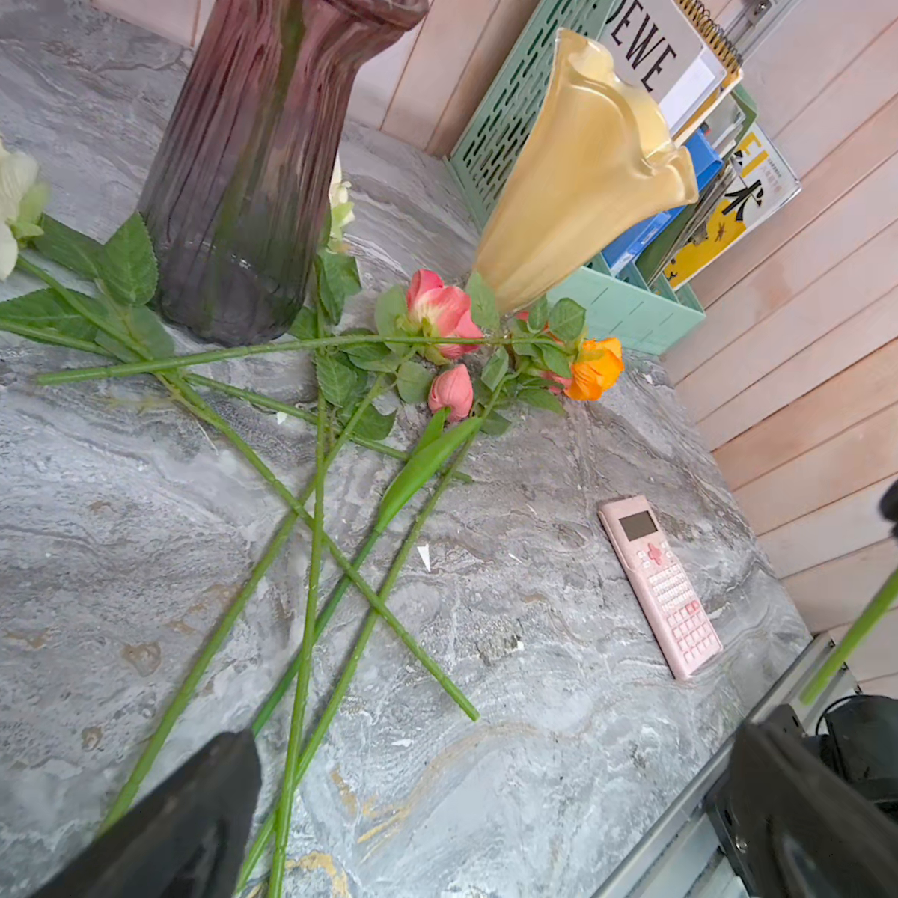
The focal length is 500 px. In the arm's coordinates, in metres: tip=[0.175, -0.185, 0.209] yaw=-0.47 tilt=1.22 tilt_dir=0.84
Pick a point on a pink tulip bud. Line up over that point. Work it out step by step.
Pink tulip bud: at (449, 394)
Going straight down, the gripper lands at: (235, 823)
Offset right in the picture ≈ 0.074 m
Offset up in the picture ≈ 0.267 m
Picture right, in the arm's axes = (cos(yaw), sin(yaw)) = (cos(-0.47), sin(-0.47)) = (0.892, -0.453)
Picture up, in the arm's axes = (-sin(yaw), cos(yaw)) = (0.453, 0.892)
Move = offset right × picture right + offset up × picture up = 0.074 × (0.892, -0.453) + 0.267 × (0.453, 0.892) = (0.187, 0.205) m
Goal = tip + move = (0.175, -0.185) + (0.187, 0.205) = (0.362, 0.020) m
Length of the move = √(0.187² + 0.205²) = 0.277 m
Lined up to begin with (within 0.02 m)? 0.277 ≥ 0.02, so no
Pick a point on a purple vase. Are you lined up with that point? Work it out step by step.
Purple vase: at (239, 179)
Going straight down, the gripper lands at: (235, 823)
Offset right in the picture ≈ -0.099 m
Offset up in the picture ≈ 0.246 m
Picture right, in the arm's axes = (cos(yaw), sin(yaw)) = (cos(-0.47), sin(-0.47)) = (0.892, -0.453)
Picture up, in the arm's axes = (-sin(yaw), cos(yaw)) = (0.453, 0.892)
Move = offset right × picture right + offset up × picture up = -0.099 × (0.892, -0.453) + 0.246 × (0.453, 0.892) = (0.023, 0.264) m
Goal = tip + move = (0.175, -0.185) + (0.023, 0.264) = (0.198, 0.079) m
Length of the move = √(0.023² + 0.264²) = 0.265 m
Lined up (within 0.02 m)? 0.265 ≥ 0.02, so no
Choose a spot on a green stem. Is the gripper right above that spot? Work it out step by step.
Green stem: at (174, 363)
Going straight down, the gripper lands at: (235, 823)
Offset right in the picture ≈ -0.099 m
Offset up in the picture ≈ 0.201 m
Picture right, in the arm's axes = (cos(yaw), sin(yaw)) = (cos(-0.47), sin(-0.47)) = (0.892, -0.453)
Picture up, in the arm's axes = (-sin(yaw), cos(yaw)) = (0.453, 0.892)
Move = offset right × picture right + offset up × picture up = -0.099 × (0.892, -0.453) + 0.201 × (0.453, 0.892) = (0.003, 0.224) m
Goal = tip + move = (0.175, -0.185) + (0.003, 0.224) = (0.178, 0.039) m
Length of the move = √(0.003² + 0.224²) = 0.224 m
Lined up (within 0.02 m)? 0.224 ≥ 0.02, so no
